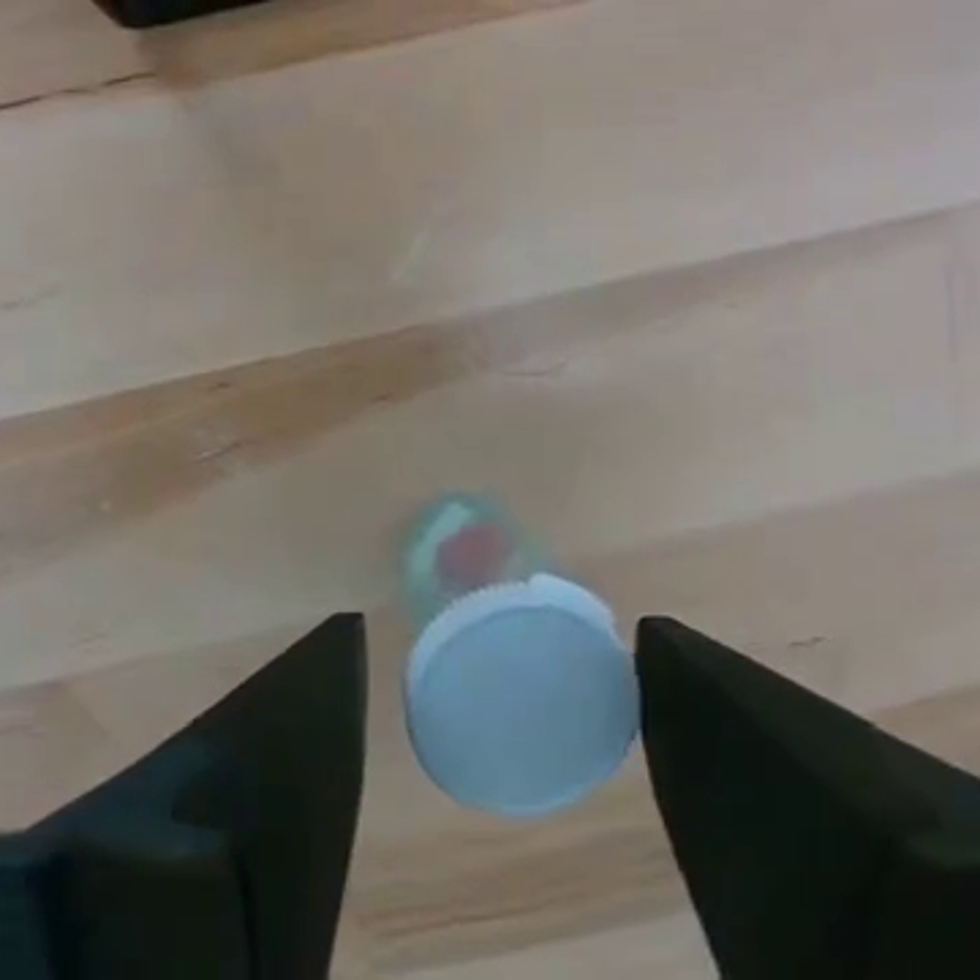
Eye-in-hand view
The white cap is approximately 0.025m in width.
From the viewpoint of this photo, the white cap is 0.096m away.
